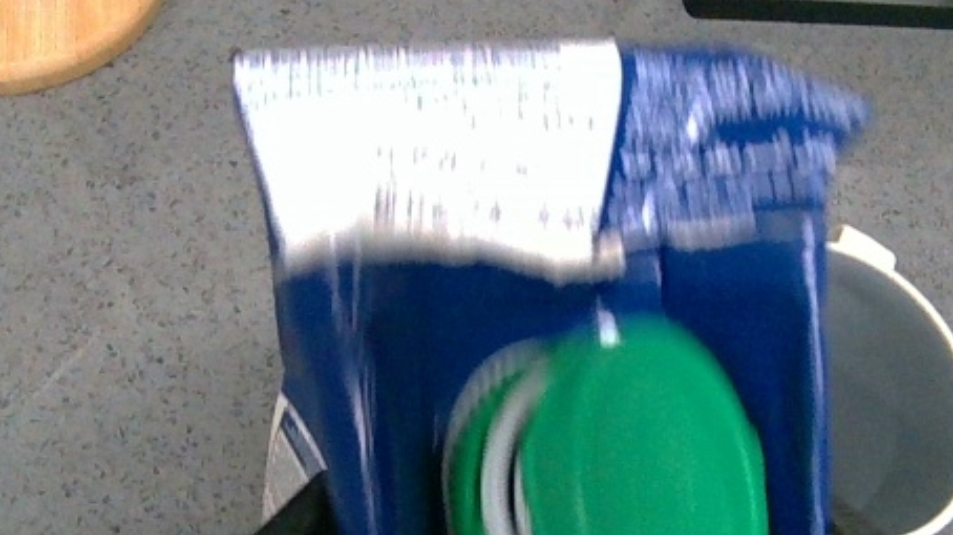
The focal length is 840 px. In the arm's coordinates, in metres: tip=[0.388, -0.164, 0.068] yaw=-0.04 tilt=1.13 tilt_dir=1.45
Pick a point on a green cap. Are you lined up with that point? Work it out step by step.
Green cap: pixel (618, 500)
Where the gripper would land if lowered vertically: (564, 505)
Error right in the picture ≈ -0.003 m
Error up in the picture ≈ -0.013 m
Picture right, in the arm's axes = (cos(yaw), sin(yaw)) = (cos(-0.04), sin(-0.04)) = (0.999, -0.040)
Picture up, in the arm's axes = (-sin(yaw), cos(yaw)) = (0.040, 0.999)
Move = error right · picture right + error up · picture up = -0.003 · (0.999, -0.040) + (-0.013) · (0.040, 0.999) = (-0.004, -0.013) m
Goal = tip + move = (0.388, -0.164) + (-0.004, -0.013) = (0.384, -0.177) m
Distance to move = √((-0.004)² + (-0.013)²) = 0.014 m
Lined up (within 0.02 m)? 0.014 < 0.02, so yes
